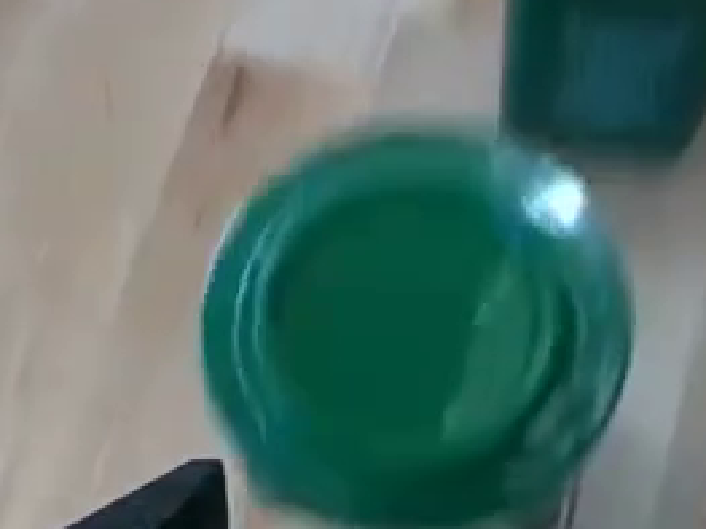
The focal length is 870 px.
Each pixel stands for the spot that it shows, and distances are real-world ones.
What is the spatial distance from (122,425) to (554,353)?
0.12m

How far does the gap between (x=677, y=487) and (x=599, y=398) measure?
0.09m

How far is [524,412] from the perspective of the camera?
109mm

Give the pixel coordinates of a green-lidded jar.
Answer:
[417, 328]

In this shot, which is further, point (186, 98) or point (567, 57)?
point (186, 98)

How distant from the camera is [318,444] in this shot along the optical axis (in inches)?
4.33

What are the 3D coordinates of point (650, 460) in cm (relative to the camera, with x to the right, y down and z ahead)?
(6.5, 4.2, 18.3)

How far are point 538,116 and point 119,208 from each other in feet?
0.35

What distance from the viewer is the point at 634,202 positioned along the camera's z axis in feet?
0.66

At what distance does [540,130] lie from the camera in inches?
7.24

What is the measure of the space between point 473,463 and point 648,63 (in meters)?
0.09

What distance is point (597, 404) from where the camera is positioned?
0.362ft

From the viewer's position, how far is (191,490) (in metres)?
0.09

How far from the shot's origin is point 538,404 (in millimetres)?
109

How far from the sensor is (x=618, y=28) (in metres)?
0.15

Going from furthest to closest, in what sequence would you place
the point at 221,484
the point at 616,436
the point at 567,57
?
the point at 616,436 > the point at 567,57 > the point at 221,484

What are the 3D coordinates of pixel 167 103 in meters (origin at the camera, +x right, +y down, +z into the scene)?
(-0.047, -0.041, 0.229)

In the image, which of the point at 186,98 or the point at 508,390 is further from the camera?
the point at 186,98
